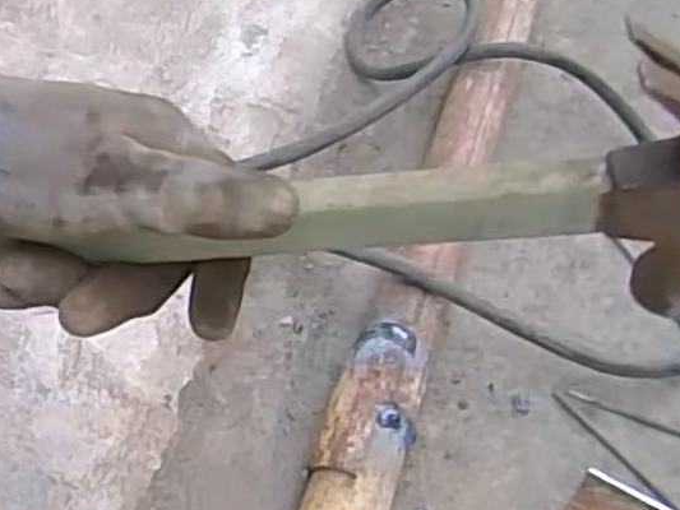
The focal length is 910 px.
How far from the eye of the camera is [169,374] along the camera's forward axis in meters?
0.580

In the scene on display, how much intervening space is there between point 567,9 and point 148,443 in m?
0.605

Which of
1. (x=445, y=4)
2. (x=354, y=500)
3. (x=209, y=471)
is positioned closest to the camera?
(x=354, y=500)

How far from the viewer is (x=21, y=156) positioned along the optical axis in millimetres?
281

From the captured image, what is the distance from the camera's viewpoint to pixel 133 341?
1.894 feet

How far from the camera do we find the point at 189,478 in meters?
0.550

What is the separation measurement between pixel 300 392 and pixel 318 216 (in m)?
0.302

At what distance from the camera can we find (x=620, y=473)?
0.579 meters

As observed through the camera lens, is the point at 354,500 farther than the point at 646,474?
No

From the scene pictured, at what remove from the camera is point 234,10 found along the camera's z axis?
772 millimetres

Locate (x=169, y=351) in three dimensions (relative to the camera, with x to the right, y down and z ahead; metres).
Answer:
(-0.113, 0.064, 0.590)

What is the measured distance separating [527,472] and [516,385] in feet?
0.209

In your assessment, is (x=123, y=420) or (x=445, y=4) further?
(x=445, y=4)

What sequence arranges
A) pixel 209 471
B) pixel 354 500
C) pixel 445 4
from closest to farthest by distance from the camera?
pixel 354 500 → pixel 209 471 → pixel 445 4

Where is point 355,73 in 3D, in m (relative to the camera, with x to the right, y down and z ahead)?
(0.012, -0.159, 0.808)

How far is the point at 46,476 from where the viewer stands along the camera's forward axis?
512 millimetres

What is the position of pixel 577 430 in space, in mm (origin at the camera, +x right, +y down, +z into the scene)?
(151, 113, 598)

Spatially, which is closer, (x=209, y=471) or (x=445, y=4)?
(x=209, y=471)

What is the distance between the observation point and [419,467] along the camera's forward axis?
0.573 m

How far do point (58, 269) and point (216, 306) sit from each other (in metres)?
0.061

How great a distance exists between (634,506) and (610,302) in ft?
0.531

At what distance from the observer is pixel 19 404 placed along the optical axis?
526 millimetres
